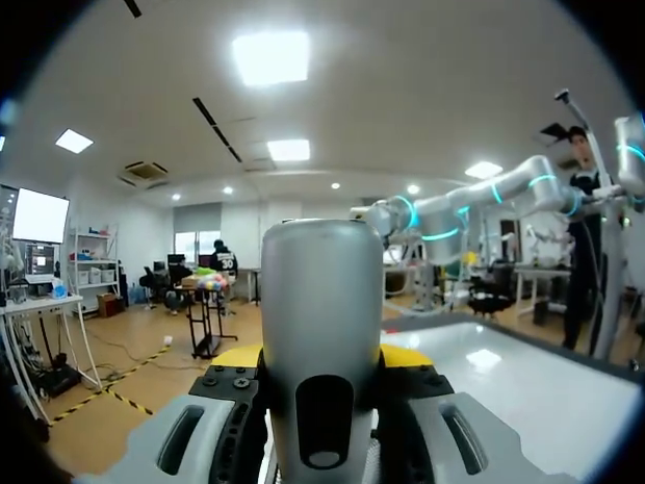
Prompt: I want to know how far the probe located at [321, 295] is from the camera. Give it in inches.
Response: 2.8 inches

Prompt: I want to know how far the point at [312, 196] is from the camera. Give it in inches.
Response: 198.3 inches

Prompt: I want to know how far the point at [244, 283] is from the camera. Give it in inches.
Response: 183.5 inches

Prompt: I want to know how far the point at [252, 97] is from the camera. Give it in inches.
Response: 72.6 inches

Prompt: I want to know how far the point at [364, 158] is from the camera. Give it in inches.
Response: 136.2 inches

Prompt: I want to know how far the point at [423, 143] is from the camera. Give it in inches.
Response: 110.4 inches

